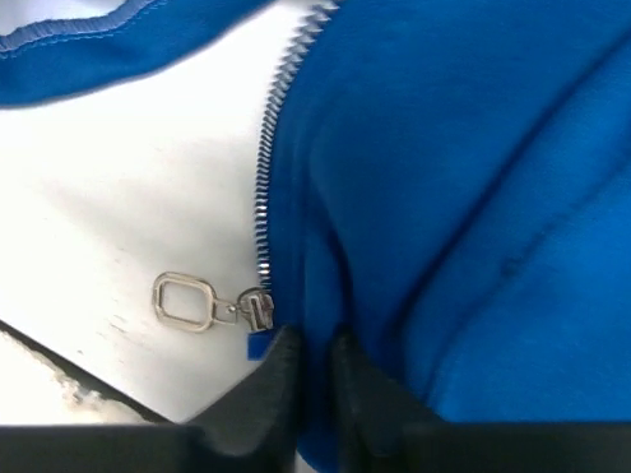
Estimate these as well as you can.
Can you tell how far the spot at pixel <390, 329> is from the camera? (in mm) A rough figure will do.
about 140 millimetres
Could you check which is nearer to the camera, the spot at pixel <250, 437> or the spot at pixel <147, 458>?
the spot at pixel <147, 458>
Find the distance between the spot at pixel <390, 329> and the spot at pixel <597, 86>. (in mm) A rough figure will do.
about 84 millimetres
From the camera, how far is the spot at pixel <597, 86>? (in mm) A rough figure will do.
about 130 millimetres
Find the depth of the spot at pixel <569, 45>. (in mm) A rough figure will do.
about 130 millimetres
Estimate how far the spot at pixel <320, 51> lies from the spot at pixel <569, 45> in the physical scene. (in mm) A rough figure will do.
about 66 millimetres
